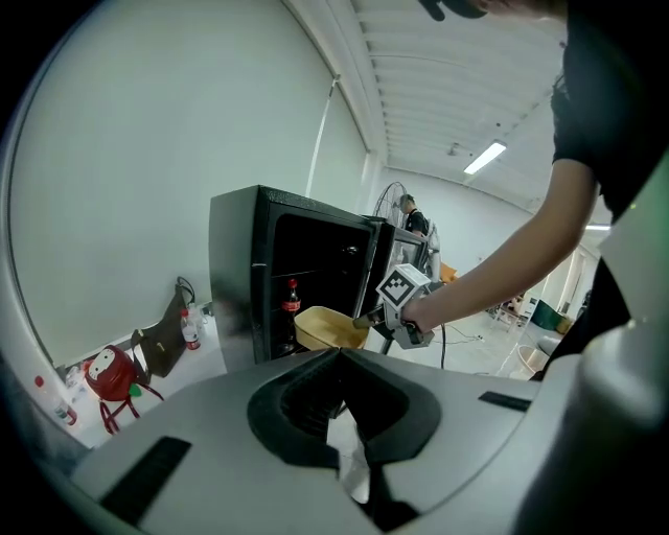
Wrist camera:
(1) what's the real distance the spot at pixel [264, 241] to the spot at pixel [343, 352]
In centimeters, please.
Solution: 18.6
(2) Let me check the distance from the spot at pixel [360, 296] to the spot at pixel [355, 185]. In centimeters, please.
Solution: 268.4
(3) How far off is the spot at pixel [194, 231] from the container at [324, 326]? In centimeters, please.
Solution: 77.8
(4) Where along the depth axis is the spot at pixel [194, 231], counting from the camera? In centimeters, please.
Solution: 61.2
(5) camera to the container at [324, 326] distance pls
In centimeters, please.
Solution: 41.1
(6) What depth would a depth sensor at the camera report for the spot at pixel [343, 352]? In centimeters, please.
Solution: 9.9
